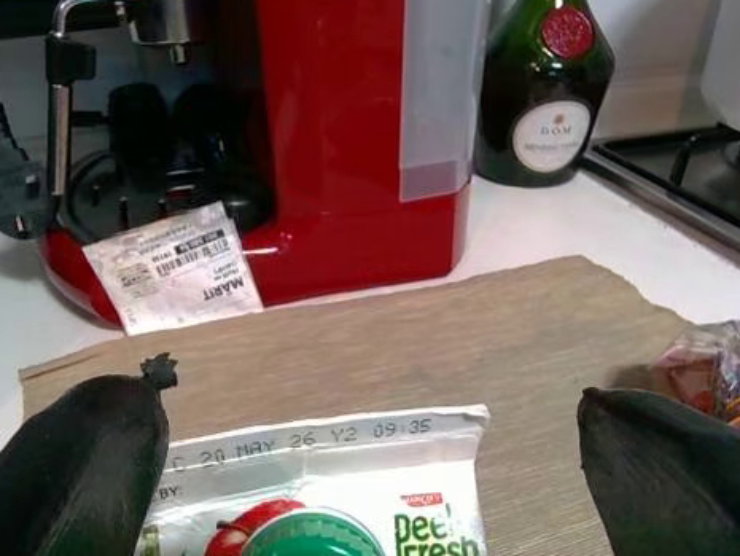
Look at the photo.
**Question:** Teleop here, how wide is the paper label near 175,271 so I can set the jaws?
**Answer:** Approximately 73mm.

